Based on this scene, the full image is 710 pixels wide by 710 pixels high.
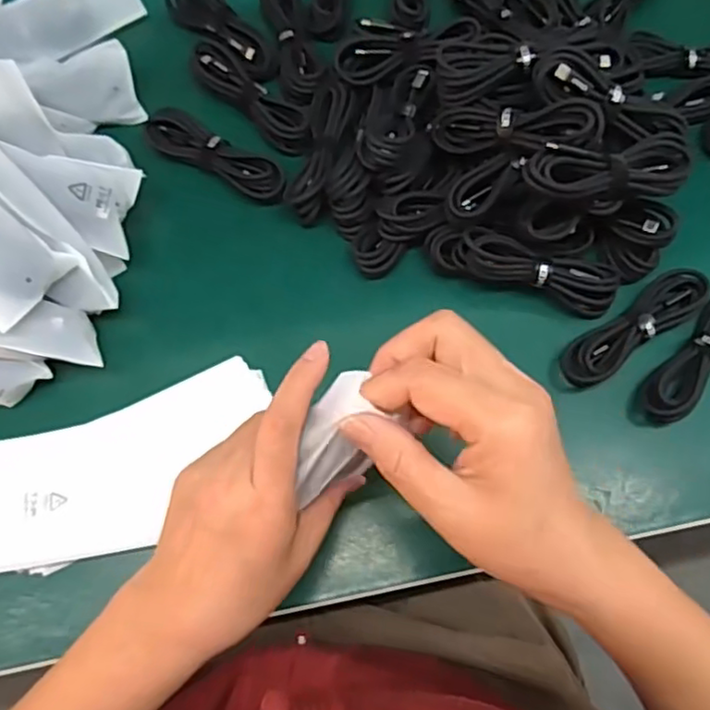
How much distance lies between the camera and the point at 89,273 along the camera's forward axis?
42.3 cm

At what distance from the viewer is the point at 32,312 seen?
1.343 ft

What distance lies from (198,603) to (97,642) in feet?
0.175

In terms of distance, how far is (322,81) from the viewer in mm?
485

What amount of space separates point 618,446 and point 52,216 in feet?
1.280

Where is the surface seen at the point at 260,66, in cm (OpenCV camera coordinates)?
(-7.1, -21.9, 49.5)

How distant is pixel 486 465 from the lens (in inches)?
9.51

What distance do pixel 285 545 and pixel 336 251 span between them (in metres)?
0.233

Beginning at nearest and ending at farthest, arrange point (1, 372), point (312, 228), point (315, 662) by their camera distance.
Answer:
point (315, 662) → point (1, 372) → point (312, 228)

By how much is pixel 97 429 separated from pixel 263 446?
177 millimetres

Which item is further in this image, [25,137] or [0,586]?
[25,137]

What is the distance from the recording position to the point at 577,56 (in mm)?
391

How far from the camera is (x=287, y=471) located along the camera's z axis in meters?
0.291

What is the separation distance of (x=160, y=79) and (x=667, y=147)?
1.237 ft

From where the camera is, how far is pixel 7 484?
0.398m

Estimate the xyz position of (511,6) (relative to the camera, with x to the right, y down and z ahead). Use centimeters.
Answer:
(12.2, -26.9, 49.8)

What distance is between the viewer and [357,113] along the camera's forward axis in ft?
1.532

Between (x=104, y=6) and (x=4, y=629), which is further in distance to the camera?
(x=104, y=6)

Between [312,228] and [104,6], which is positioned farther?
[104,6]

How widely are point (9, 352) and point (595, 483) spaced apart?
375 millimetres

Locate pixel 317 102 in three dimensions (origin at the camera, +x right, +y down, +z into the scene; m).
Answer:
(-0.027, -0.187, 0.480)

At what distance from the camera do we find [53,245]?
413mm

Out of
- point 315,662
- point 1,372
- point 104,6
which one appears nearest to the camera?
point 315,662
